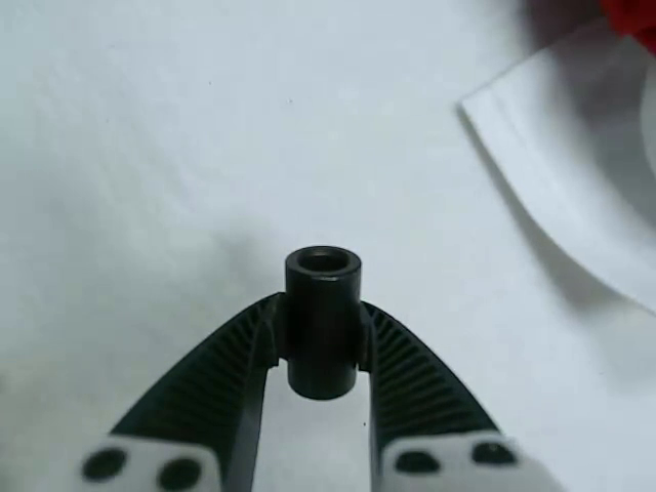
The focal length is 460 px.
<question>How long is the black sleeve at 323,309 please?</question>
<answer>~4.3 cm.</answer>
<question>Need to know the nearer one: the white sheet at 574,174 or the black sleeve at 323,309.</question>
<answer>The black sleeve.</answer>
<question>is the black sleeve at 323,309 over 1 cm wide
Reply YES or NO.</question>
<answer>YES.</answer>
